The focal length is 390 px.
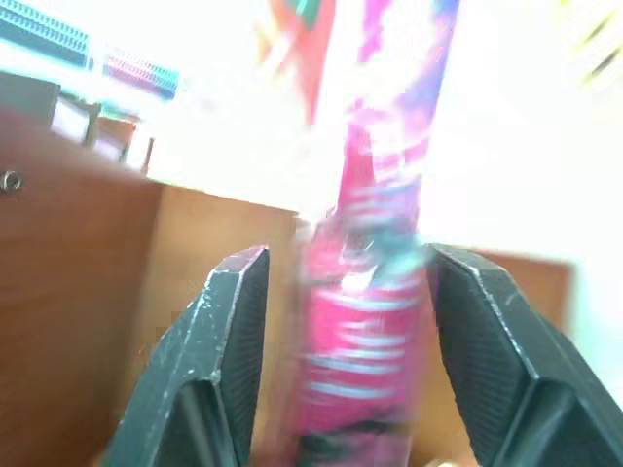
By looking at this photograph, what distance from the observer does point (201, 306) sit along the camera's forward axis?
0.07 metres

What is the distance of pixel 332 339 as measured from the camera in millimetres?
85

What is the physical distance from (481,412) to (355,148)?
0.195 ft

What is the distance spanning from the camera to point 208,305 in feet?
0.23

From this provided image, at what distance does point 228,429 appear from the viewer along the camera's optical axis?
6.5 cm

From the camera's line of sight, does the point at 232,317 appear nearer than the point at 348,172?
Yes

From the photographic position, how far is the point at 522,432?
0.202 ft

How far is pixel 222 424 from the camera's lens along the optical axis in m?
0.06

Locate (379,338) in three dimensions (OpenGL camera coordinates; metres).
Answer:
(0.015, -0.022, -0.082)

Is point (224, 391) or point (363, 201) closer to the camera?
point (224, 391)

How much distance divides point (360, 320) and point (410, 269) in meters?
0.02

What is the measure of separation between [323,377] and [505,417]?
0.123 ft

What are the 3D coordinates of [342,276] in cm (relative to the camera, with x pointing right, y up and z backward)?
(0.7, -0.9, -8.6)

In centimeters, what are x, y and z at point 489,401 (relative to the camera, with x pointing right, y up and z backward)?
(3.1, -2.9, -6.7)

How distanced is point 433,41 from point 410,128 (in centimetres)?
1.9

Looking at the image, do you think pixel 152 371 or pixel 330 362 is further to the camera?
pixel 330 362

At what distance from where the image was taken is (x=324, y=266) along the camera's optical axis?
0.292ft

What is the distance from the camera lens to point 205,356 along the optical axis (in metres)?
0.06

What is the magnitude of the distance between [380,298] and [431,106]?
44mm

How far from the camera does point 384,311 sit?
83 mm

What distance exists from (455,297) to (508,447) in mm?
29
